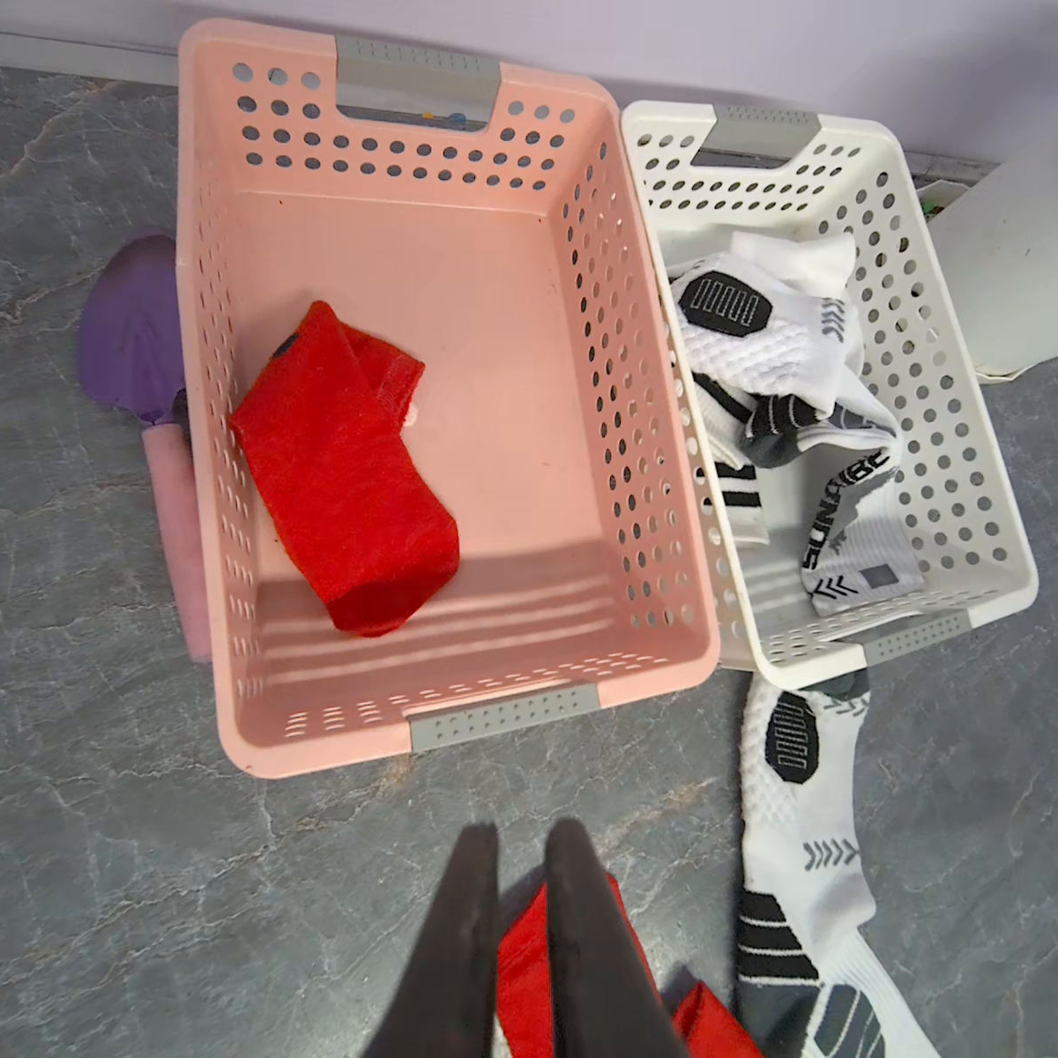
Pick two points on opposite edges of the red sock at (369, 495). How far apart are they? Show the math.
Real span ≈ 14.4 cm
Opposite edges: (298, 328), (417, 609)
Apparent span = √((417 − 298)² + (609 − 328)²) = 305 px
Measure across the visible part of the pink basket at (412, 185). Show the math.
Real span ≈ 29.9 cm
Opposite edges: (410, 49), (473, 736)
Apparent span = √((473 − 410)² + (736 − 49)²) = 690 px
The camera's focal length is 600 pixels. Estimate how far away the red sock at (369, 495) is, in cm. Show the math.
Distance = focal length × real span ÷ apparent span = 600 × 14.4 ÷ 305 = 28.3 cm
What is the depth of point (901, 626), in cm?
31.9
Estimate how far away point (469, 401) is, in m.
0.35
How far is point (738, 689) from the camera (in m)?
0.37
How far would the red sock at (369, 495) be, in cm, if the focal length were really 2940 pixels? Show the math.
Distance = focal length × real span ÷ apparent span = 2940 × 14.4 ÷ 305 = 138.8 cm
